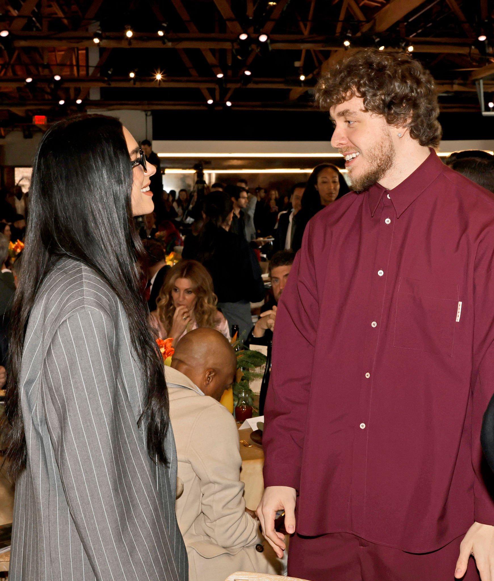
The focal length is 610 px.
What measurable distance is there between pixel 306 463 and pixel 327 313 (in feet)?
1.28

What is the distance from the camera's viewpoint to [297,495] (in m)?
1.67

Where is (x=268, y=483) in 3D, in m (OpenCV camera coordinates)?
(0.06, 0.51, 1.62)

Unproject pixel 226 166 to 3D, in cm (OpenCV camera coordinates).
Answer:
(-50, -293, 1441)

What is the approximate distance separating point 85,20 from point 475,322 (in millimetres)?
10146

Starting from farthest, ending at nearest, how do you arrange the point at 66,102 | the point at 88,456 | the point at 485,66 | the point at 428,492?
the point at 66,102, the point at 485,66, the point at 428,492, the point at 88,456

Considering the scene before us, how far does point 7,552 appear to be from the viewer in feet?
5.63

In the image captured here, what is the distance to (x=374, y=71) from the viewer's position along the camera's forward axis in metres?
1.57

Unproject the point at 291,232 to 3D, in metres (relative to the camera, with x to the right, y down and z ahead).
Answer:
(0.42, -0.55, 5.73)

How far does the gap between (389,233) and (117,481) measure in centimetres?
89

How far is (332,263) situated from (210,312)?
2.19 m

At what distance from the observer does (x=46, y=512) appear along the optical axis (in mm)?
1119

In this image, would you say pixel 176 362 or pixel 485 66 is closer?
pixel 176 362

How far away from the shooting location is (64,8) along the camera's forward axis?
13719mm

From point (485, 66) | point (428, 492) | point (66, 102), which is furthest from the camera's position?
point (66, 102)

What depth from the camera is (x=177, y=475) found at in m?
1.89

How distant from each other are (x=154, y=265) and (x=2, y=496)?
2965 mm

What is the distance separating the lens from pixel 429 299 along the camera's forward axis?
1.43 m

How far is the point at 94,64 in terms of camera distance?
1416 centimetres

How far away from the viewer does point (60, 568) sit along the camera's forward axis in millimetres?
1105

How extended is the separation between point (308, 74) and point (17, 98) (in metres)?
7.73

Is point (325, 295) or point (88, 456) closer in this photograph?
point (88, 456)

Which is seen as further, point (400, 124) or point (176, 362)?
point (176, 362)
